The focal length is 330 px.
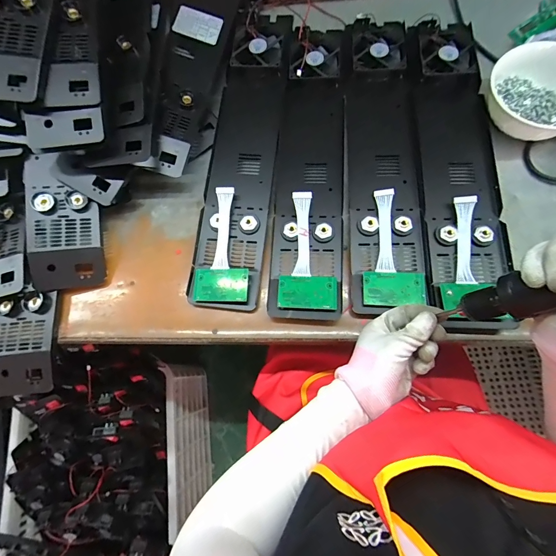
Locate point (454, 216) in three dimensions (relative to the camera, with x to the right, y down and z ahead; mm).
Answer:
(237, -83, 446)

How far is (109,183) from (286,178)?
25.6 centimetres

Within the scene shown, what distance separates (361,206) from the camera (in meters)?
0.464

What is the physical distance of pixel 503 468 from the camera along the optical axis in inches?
10.12

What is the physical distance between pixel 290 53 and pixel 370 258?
1.209 feet

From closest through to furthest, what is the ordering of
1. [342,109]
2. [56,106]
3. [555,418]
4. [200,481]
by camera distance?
[555,418] < [56,106] < [342,109] < [200,481]

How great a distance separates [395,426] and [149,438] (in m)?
0.735

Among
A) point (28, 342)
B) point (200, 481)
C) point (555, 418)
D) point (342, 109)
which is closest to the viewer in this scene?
point (555, 418)

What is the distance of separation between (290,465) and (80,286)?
0.377 m

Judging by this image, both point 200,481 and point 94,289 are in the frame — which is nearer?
point 94,289

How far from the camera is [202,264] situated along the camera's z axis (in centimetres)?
46.9

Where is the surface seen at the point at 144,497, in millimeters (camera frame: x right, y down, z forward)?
(-308, 504, 759)

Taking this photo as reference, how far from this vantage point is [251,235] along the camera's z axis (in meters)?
0.466

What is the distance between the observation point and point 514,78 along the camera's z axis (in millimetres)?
502

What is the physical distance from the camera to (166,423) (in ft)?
2.747

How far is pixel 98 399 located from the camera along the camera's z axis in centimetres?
71.4

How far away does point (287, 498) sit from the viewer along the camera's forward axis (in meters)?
0.312

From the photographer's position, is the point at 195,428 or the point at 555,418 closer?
the point at 555,418

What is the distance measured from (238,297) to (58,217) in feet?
0.951

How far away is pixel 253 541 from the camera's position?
0.295 meters

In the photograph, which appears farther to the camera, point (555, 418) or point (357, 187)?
point (357, 187)

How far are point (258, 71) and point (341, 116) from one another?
0.151 metres

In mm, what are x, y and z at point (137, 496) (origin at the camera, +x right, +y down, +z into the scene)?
(-320, 496, 751)
